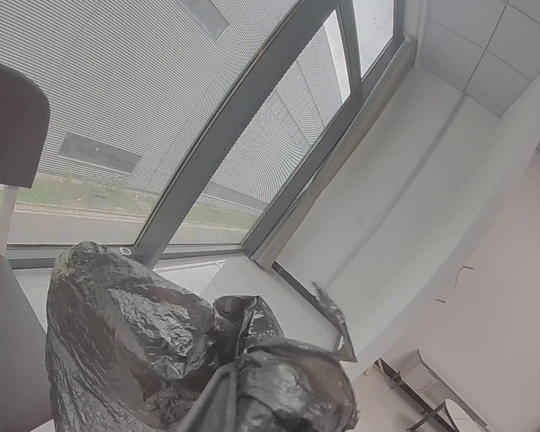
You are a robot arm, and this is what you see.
| front-most of the point at (128, 217), the point at (314, 57) | the point at (128, 217) |
| sensor-to-point at (183, 132) distance | 4.0 feet |
| the point at (138, 169) camera depth | 3.7 feet |
| how much farther the point at (289, 268) is than the point at (371, 320) | 3.4 feet |
| the point at (303, 297) camera range | 9.4 feet |
